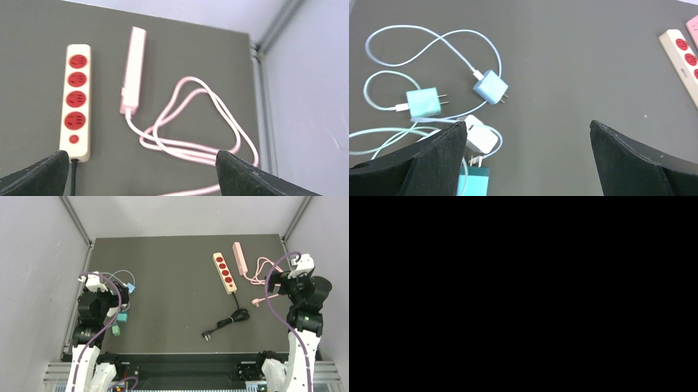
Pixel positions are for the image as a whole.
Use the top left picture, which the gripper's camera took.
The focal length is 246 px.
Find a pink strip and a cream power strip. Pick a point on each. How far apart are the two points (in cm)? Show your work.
Pink strip: pixel (133, 69), depth ≈ 47.6 cm
Cream power strip: pixel (75, 109), depth ≈ 43.9 cm
Difference in the image plane ≈ 12.9 cm
Depth difference = 47.6 - 43.9 = 3.7 cm
Distance = sqrt(difference in the image plane^2 + depth difference^2) = sqrt(12.9^2 + 3.7^2) = 13.4 cm
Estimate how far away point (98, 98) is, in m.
0.487
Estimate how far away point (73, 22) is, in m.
0.580
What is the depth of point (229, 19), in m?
0.600
